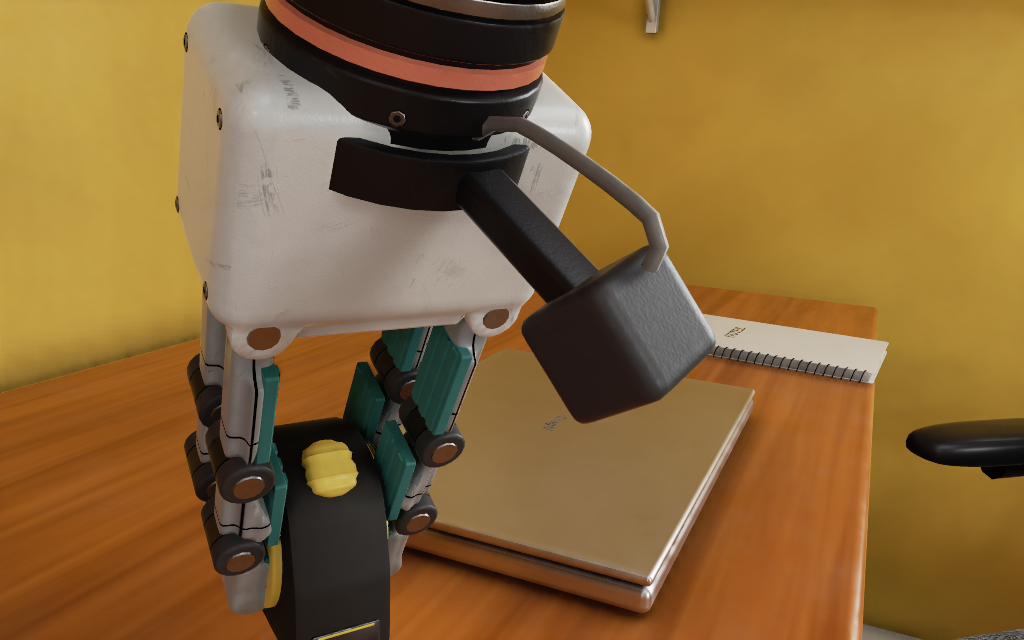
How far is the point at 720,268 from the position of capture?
4.420 feet

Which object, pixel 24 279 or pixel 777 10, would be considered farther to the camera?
pixel 777 10

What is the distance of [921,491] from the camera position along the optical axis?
1.284m

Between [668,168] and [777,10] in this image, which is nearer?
[777,10]

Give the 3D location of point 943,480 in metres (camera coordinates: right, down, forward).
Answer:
(0.668, 0.249, 1.268)

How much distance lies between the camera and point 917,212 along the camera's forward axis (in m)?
1.214

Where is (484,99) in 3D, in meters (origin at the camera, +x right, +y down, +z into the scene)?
(-0.006, -0.045, 0.166)

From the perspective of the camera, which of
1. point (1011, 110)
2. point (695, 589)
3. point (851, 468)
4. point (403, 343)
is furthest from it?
point (1011, 110)

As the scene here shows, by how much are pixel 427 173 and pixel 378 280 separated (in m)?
0.034

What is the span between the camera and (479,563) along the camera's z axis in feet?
1.337

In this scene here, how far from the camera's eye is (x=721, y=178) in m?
1.320

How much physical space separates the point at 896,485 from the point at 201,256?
4.375 feet

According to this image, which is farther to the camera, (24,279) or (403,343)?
(24,279)

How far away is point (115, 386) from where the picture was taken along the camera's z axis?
66.0 centimetres

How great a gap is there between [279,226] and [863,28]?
1.242m

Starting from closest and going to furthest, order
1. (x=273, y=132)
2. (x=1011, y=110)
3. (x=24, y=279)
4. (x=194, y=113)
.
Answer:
1. (x=273, y=132)
2. (x=194, y=113)
3. (x=24, y=279)
4. (x=1011, y=110)

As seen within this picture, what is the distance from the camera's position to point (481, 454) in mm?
501

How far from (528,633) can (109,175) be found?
1.882 ft

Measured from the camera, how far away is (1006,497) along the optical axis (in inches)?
48.66

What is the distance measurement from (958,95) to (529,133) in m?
1.221

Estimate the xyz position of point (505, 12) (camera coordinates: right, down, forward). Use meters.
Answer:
(-0.001, -0.058, 0.155)

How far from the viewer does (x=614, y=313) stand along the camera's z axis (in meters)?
0.141

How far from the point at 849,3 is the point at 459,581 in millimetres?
1121
